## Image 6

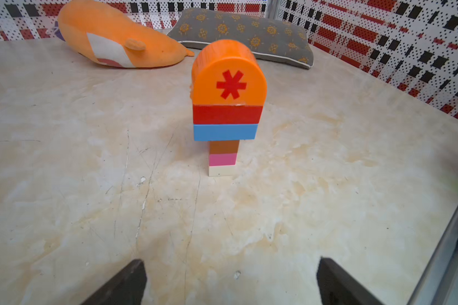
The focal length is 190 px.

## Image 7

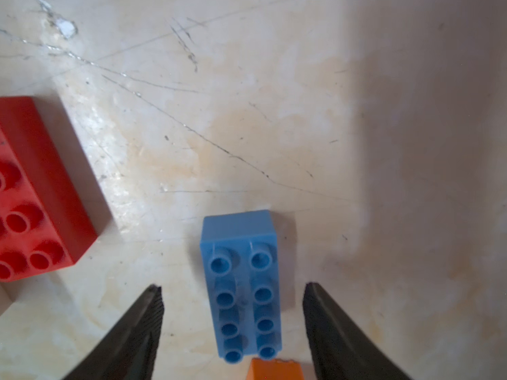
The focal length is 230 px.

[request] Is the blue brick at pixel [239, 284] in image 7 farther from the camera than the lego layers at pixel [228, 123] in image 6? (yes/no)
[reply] No.
